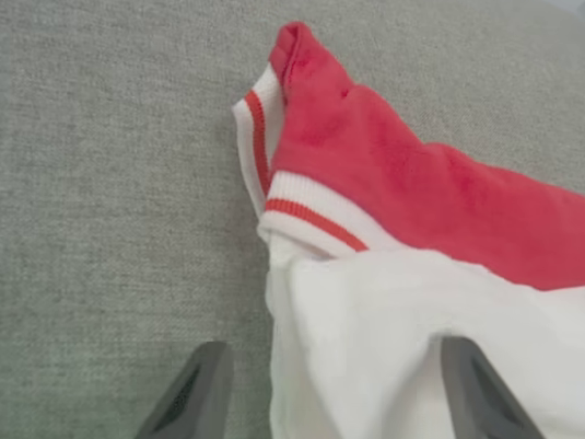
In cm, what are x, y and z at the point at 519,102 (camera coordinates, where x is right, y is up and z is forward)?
(10.7, 5.6, 24.6)

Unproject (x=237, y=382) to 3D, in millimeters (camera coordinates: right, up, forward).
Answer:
(-13, -39, 128)

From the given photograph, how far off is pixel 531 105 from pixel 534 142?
28mm

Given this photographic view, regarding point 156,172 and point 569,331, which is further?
point 156,172

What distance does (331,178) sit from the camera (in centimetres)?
13.1

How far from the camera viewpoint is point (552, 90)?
10.54 inches

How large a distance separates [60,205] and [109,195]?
12 millimetres

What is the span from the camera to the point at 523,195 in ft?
0.541

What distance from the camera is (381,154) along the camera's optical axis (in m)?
0.143

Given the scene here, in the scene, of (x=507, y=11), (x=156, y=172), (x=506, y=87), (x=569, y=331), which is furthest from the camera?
(x=507, y=11)

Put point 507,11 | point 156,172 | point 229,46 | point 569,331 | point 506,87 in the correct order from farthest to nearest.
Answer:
1. point 507,11
2. point 506,87
3. point 229,46
4. point 156,172
5. point 569,331

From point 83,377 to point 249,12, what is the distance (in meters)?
0.147

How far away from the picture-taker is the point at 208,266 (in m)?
0.142

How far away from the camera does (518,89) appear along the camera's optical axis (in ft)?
0.830

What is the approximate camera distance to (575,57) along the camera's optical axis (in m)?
0.305

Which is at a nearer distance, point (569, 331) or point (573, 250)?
point (569, 331)

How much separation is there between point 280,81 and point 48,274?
0.077 m

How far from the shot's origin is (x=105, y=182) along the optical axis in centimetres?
14.6

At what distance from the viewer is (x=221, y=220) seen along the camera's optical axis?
0.151 meters

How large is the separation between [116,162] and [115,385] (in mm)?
61

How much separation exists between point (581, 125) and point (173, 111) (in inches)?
8.01

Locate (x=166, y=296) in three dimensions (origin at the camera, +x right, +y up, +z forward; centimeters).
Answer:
(-3.1, -1.9, 13.4)
